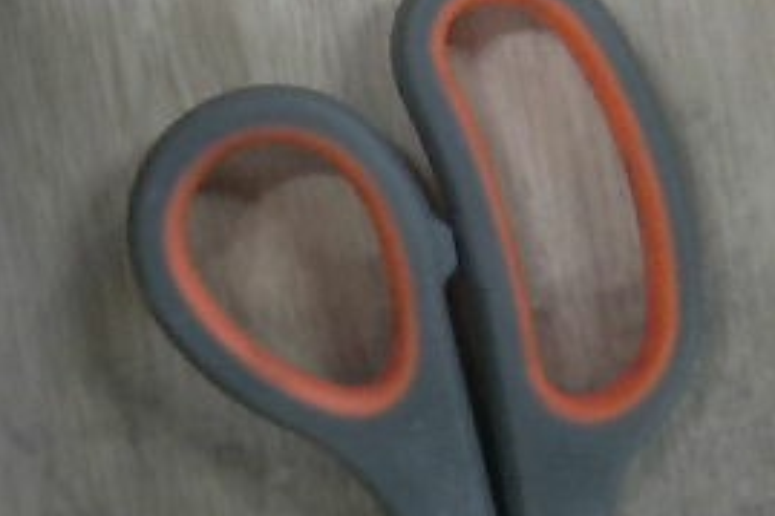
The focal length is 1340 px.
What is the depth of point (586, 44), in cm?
19.3
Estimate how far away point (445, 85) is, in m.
0.19
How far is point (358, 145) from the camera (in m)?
0.19
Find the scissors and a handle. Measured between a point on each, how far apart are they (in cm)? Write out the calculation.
Scissors: at (496, 479), depth ≈ 19.6 cm
Handle: at (566, 445), depth ≈ 19.4 cm
Difference across the image ≈ 1.1 cm
Depth difference = 19.6 − 19.4 = 0.2 cm
Straight-line distance = √(difference across the image² + depth difference²) = √(1.1² + 0.2²) = 1.1 cm
